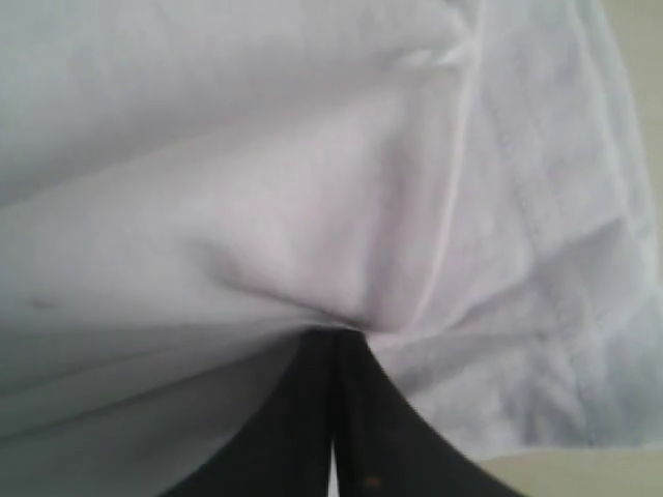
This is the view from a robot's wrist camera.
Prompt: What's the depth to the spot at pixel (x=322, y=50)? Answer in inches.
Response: 4.4 inches

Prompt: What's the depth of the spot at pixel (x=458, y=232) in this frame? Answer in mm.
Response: 122 millimetres

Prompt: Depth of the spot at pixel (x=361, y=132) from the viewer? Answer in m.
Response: 0.113 metres

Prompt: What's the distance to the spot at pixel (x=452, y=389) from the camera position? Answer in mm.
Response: 126 millimetres

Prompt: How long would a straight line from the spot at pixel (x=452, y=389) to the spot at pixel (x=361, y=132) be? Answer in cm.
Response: 6.6 centimetres

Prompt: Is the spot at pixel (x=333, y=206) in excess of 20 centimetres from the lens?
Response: no

